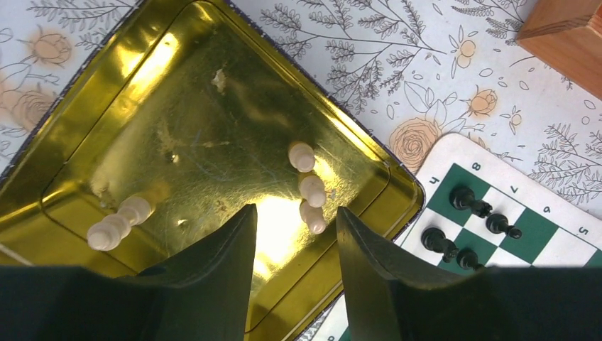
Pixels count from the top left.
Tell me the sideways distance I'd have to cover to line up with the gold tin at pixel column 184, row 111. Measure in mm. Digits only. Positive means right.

-70

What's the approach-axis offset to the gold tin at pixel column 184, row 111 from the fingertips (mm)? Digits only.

67

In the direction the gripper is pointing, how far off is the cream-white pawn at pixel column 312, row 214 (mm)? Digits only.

22

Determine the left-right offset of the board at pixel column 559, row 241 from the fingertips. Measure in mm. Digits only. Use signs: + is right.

208

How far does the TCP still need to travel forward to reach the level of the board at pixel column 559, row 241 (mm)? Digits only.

32

